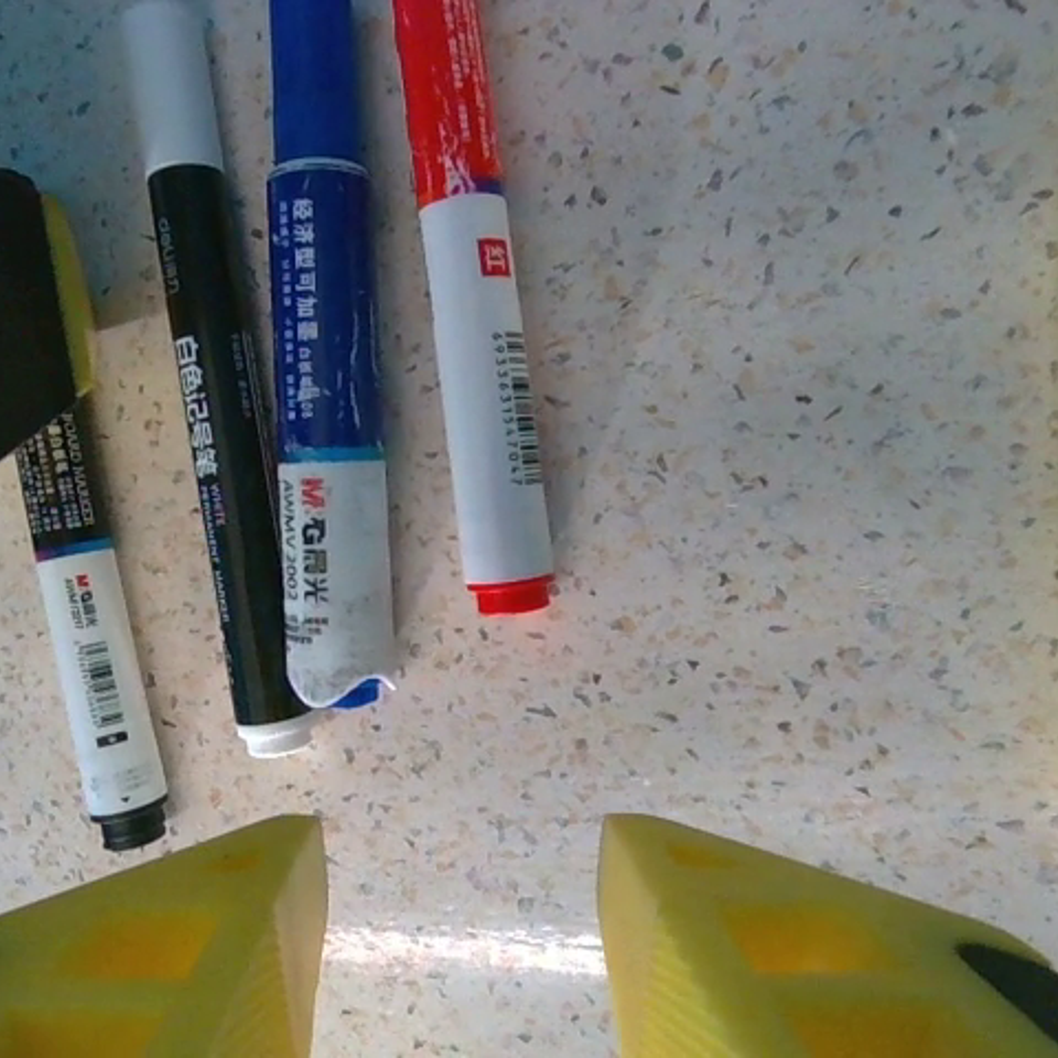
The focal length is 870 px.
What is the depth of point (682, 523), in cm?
14.6
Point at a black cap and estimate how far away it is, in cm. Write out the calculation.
Position in the image: (133, 827)
Edges: (103, 837), (164, 818)
Size in pixels = √((164 − 103)² + (837 − 818)²) = 64 px
Actual size ≈ 1.3 cm
Depth = focal length × actual size / size in pixels = 870 × 1.3 / 64 = 17.7 cm
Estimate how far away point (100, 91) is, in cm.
18.0
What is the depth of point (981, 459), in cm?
12.9
